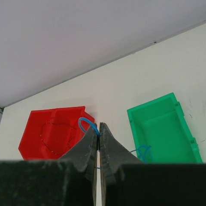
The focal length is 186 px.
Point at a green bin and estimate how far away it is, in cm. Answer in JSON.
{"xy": [162, 129], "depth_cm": 48.3}
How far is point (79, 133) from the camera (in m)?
0.533
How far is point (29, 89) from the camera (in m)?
0.841
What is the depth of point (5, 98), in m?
0.883
